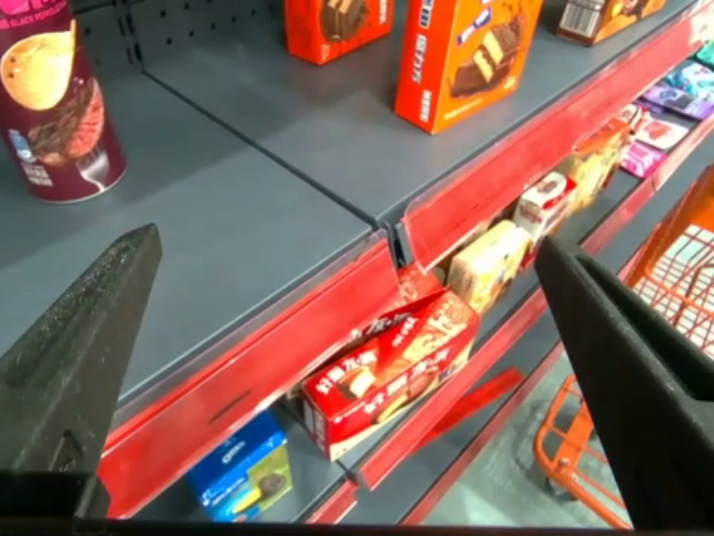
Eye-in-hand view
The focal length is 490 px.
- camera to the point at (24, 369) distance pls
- Maybe 7.6 cm.
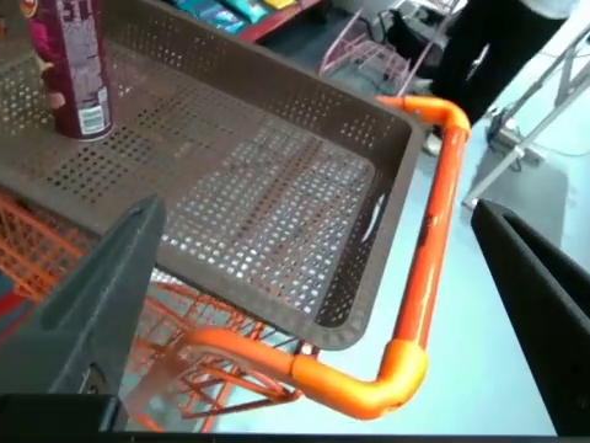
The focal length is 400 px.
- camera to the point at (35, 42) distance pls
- Maybe 37.2 cm.
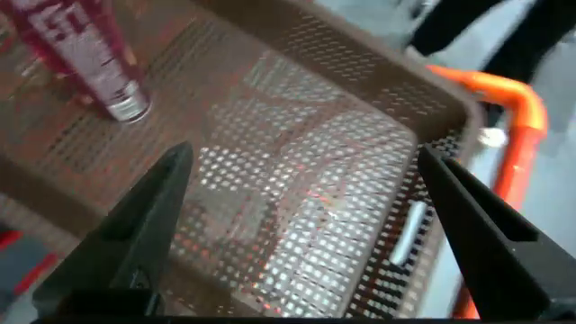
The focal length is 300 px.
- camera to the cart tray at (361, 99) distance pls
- Maybe 42.6 cm.
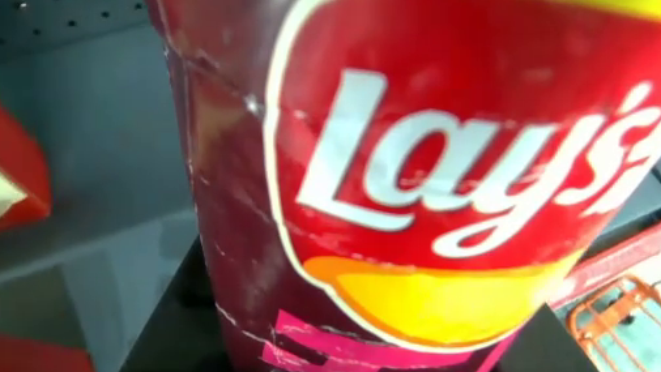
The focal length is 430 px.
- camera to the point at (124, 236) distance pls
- Maybe 23.7 cm.
